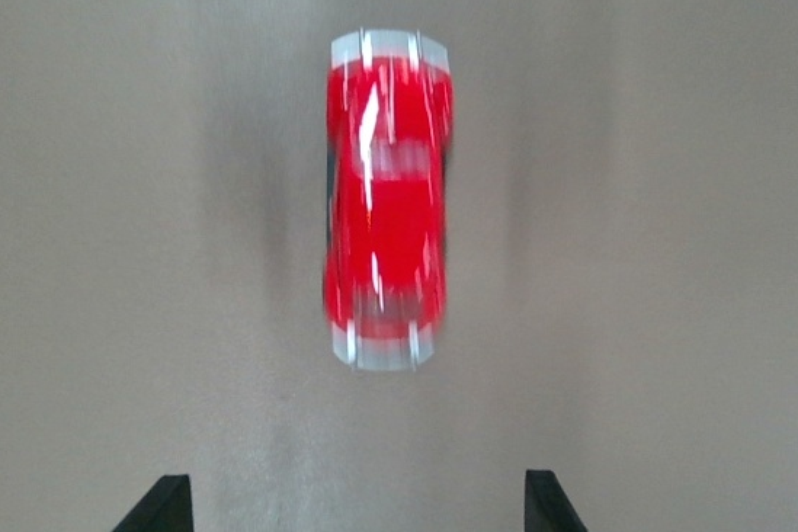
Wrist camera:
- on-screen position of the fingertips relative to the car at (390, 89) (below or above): below
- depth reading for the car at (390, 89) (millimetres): 177
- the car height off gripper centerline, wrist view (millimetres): 118 up
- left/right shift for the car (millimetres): 8 to the right
